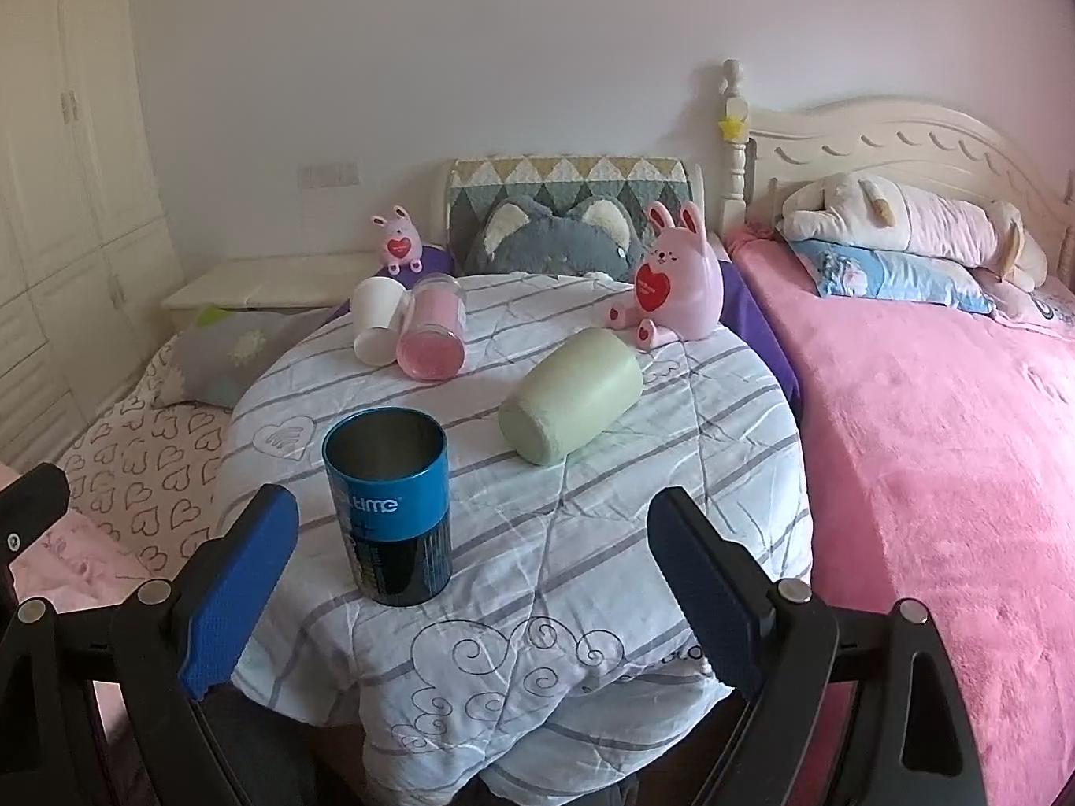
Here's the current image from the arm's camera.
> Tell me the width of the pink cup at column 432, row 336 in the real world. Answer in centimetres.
6.0 cm
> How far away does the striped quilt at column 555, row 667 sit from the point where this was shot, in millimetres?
238 mm or so.
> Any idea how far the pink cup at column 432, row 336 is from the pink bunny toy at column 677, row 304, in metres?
Roughly 0.259 m in a straight line.
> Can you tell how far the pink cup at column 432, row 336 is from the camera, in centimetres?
The depth is 46.4 cm.
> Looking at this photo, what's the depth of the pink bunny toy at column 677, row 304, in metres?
It's about 0.481 m away.
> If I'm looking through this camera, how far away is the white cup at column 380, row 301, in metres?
It's about 0.529 m away.
